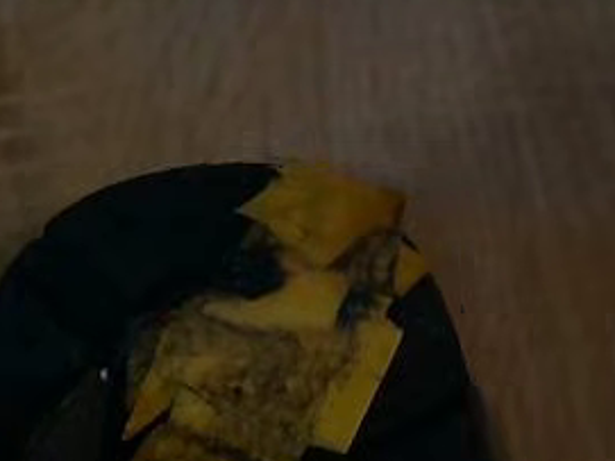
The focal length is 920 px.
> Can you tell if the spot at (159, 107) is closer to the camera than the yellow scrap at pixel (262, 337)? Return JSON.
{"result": false}
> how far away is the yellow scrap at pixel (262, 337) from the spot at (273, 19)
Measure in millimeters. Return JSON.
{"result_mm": 78}
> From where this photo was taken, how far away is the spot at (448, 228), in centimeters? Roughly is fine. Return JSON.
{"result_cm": 15}
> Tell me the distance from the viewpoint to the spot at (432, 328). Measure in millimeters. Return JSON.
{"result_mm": 124}
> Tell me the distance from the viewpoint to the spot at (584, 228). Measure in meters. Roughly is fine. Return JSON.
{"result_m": 0.15}
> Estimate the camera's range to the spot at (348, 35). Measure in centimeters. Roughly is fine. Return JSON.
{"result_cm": 17}
